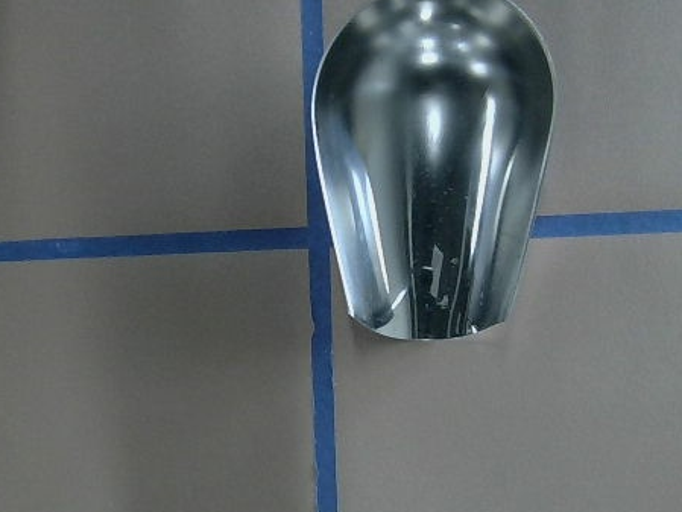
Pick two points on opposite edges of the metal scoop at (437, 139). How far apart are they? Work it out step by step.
Physical span ≈ 9.5 cm
Opposite edges: (315, 139), (549, 139)
Span in the image = 549 - 315 = 234 px
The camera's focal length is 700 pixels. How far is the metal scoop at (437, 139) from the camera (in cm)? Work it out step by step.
Depth = focal length × physical span / span in the image = 700 × 9.5 / 234 = 28.4 cm
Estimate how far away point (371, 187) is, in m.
0.300
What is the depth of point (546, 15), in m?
0.317
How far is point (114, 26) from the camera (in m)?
0.337
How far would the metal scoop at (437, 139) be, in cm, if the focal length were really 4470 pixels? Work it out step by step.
Depth = focal length × physical span / span in the image = 4470 × 9.5 / 234 = 181.5 cm
